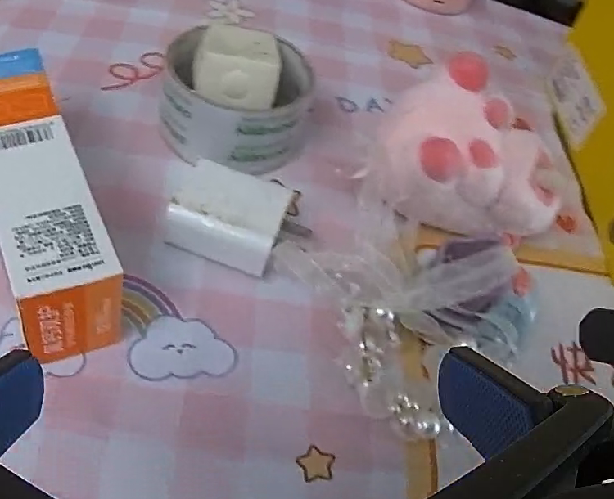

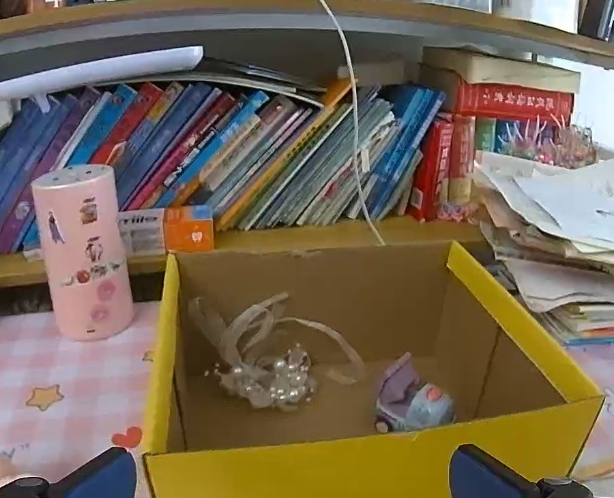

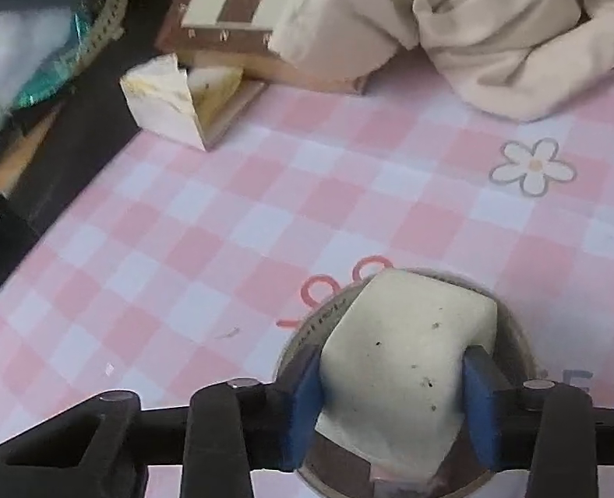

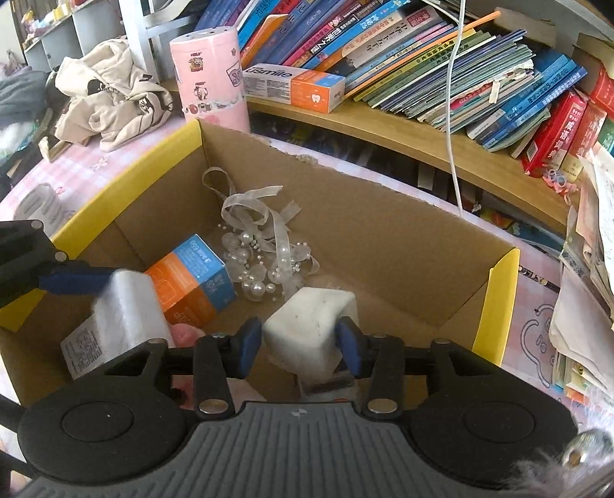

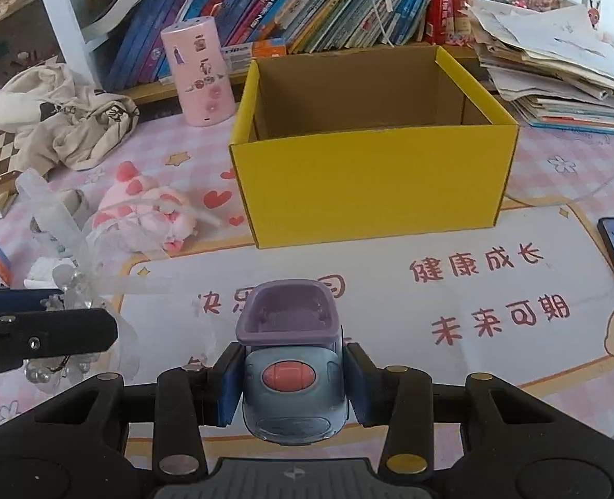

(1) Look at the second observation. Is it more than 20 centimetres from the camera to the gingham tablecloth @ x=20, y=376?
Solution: Yes
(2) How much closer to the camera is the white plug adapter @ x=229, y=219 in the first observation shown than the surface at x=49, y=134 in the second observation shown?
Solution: 27.6 centimetres
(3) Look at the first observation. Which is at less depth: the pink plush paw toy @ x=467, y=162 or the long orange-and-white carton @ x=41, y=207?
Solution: The long orange-and-white carton
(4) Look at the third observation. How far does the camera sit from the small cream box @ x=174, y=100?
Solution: ~33.0 centimetres
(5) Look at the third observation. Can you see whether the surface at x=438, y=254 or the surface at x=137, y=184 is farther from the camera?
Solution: The surface at x=137, y=184
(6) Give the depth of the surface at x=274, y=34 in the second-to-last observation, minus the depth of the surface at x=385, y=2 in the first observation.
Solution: -16.8 centimetres
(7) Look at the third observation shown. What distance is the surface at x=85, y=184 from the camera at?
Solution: ~36.8 centimetres
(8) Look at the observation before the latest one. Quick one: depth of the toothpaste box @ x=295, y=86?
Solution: ~33.4 centimetres
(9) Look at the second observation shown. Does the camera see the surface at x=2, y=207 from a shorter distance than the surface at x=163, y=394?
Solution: No
